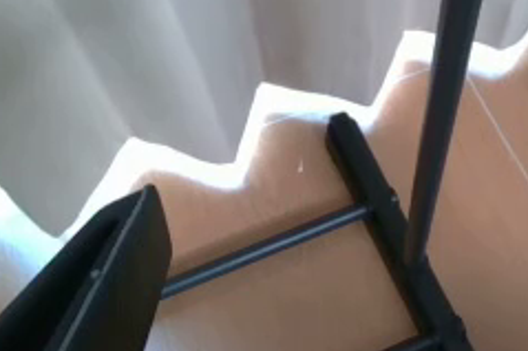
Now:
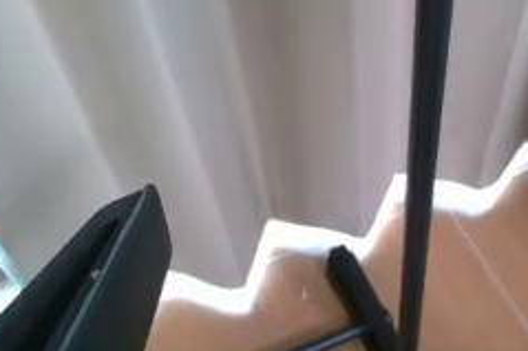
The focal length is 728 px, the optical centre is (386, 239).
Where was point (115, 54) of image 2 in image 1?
out of view
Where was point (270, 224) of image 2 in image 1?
[262, 88]
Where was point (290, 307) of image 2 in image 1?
[285, 182]
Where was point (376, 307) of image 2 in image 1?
[381, 185]
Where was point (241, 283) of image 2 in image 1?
[231, 158]
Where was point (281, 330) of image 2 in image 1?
[276, 207]
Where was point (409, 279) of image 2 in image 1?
[426, 174]
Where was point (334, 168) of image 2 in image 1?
[336, 27]
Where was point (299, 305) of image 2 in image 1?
[295, 180]
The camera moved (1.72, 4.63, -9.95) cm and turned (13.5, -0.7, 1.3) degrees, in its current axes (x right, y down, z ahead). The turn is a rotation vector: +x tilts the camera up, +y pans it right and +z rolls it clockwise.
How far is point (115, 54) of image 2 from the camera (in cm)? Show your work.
In image 1: out of view, so can't triangulate
Depth by eye ≈ 60.6 cm
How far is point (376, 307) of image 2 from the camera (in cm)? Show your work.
In image 1: (381, 185)
Lens distortion: small
Without the rotation = (381, 185) rotated by (-13.5, 0.7, -1.3) degrees = (391, 358)
Shift in y = 358 − 307 = 51 px
Pixels from centre = 358 − 239 = 119 px
Depth = (focal length × move down − pixels from centre × move ahead) ÷ shift = (728 × 4.63 − 119 × (-9.95)) ÷ 51 = (3370.64 − (-1184.05)) ÷ 51 = 4554.69 ÷ 51 = 89.3 cm
